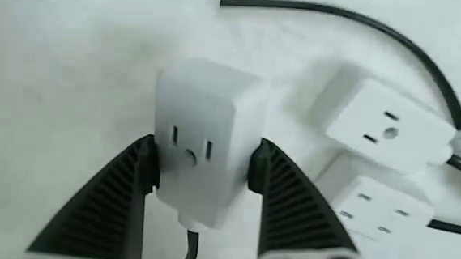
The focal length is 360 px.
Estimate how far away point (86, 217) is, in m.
0.093
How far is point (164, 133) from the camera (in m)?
0.125
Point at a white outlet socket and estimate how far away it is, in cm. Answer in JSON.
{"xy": [378, 205], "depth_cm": 16.6}
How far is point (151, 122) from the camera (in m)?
0.172
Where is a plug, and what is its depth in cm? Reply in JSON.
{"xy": [380, 123], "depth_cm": 15.1}
